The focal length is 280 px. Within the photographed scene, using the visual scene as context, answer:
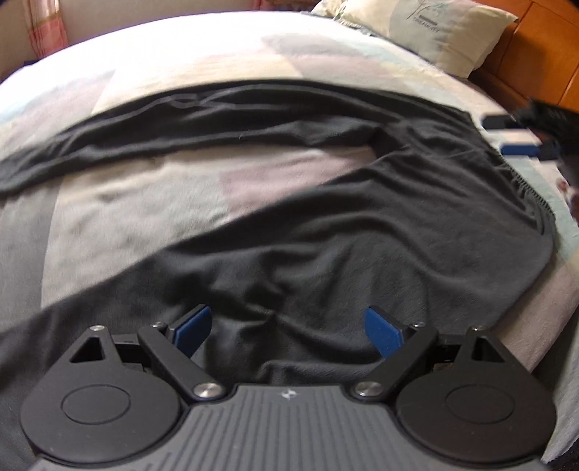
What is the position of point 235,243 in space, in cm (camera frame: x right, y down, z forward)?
(-3.9, 0.6, 19.4)

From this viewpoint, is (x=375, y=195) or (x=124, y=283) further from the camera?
(x=375, y=195)

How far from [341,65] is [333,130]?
0.308 metres

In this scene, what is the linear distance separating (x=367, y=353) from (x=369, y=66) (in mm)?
594

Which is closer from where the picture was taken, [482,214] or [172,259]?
[172,259]

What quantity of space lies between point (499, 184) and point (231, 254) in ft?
1.168

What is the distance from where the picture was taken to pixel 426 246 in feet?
0.706

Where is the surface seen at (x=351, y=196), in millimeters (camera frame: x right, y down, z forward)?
(54, -35, 234)

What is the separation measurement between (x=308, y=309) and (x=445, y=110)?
0.426m

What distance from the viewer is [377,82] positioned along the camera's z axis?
1.476 ft

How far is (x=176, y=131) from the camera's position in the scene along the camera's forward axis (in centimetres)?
26.9

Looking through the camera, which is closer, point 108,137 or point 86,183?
point 86,183

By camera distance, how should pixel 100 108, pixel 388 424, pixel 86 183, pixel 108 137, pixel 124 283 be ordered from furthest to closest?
pixel 100 108, pixel 108 137, pixel 86 183, pixel 124 283, pixel 388 424

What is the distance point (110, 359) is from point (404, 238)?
215mm

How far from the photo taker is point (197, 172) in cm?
24.4

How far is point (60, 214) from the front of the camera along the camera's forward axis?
0.193m

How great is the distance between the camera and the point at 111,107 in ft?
0.934

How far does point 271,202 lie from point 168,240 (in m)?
0.090

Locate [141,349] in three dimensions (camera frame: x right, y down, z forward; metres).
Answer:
(-0.053, 0.040, 0.081)

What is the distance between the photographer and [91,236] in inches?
7.33

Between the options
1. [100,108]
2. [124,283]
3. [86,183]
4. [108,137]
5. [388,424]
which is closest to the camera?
[388,424]

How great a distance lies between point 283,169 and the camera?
25.8cm

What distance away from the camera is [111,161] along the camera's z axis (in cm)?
23.9
